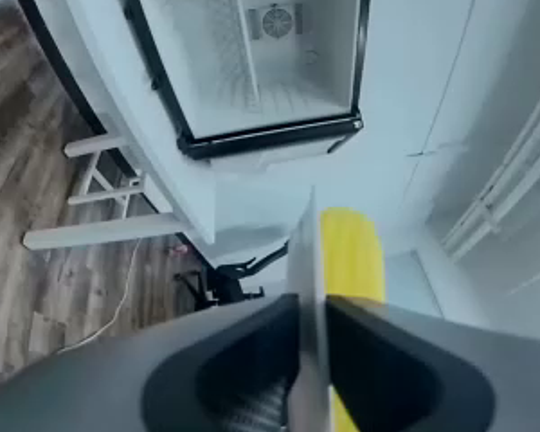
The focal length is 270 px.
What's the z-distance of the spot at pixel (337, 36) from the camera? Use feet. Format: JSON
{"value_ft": 1.8}
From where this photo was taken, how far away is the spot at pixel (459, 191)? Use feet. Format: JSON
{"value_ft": 7.8}
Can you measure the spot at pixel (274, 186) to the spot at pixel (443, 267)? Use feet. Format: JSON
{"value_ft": 6.8}
